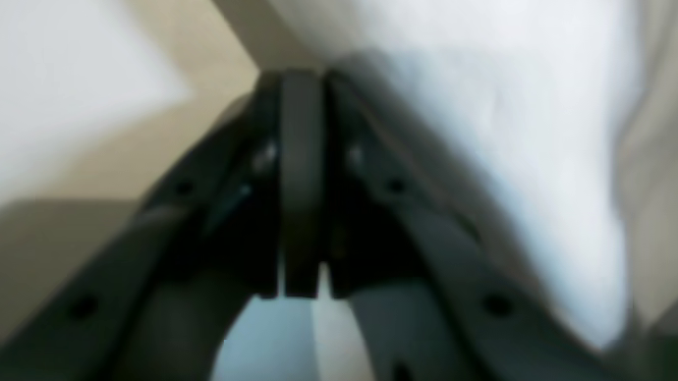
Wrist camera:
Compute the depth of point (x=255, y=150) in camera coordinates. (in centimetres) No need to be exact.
10 cm.
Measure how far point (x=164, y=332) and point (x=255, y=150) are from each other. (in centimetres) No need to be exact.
4 cm.
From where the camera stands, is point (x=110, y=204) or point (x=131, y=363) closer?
Point (x=131, y=363).
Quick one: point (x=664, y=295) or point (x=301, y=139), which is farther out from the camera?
Point (x=664, y=295).
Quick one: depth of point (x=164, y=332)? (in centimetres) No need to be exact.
7 cm.
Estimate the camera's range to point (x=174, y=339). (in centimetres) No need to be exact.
8 cm.
